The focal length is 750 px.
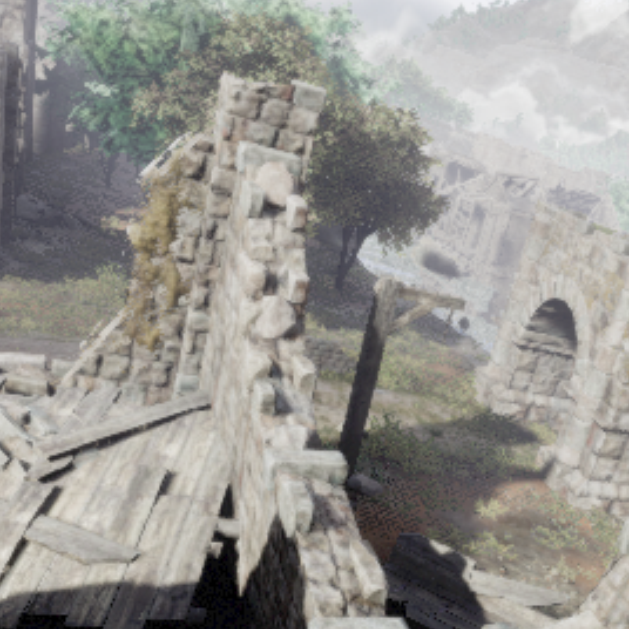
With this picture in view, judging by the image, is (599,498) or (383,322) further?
(599,498)

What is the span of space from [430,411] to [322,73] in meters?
10.5

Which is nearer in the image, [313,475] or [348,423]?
[313,475]

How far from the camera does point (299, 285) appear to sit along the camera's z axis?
1041cm

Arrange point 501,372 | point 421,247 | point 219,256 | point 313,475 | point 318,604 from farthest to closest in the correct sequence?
1. point 421,247
2. point 501,372
3. point 219,256
4. point 313,475
5. point 318,604

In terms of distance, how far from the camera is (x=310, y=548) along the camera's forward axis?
6.79 meters

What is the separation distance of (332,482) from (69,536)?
3.20 m

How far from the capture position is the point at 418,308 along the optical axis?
12.5 m

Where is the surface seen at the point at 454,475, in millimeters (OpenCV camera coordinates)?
(3184, 3674, 16815)

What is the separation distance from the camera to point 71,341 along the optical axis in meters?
20.4

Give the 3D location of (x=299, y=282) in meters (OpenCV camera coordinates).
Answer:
(-0.13, -0.36, 10.39)

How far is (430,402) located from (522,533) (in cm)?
730

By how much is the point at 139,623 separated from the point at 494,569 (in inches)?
284

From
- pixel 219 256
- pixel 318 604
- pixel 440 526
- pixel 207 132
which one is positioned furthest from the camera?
pixel 207 132

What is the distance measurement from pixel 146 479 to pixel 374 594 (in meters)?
4.30

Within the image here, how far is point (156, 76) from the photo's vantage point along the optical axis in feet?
108

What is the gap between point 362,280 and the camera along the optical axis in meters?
41.8

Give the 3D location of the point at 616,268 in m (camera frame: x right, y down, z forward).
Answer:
(7.14, -1.15, 17.32)

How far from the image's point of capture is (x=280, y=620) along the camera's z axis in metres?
7.20

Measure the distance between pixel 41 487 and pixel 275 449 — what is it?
339cm

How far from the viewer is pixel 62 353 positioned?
19629 mm

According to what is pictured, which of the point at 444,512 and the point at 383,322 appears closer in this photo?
the point at 383,322

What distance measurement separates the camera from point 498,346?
884 inches
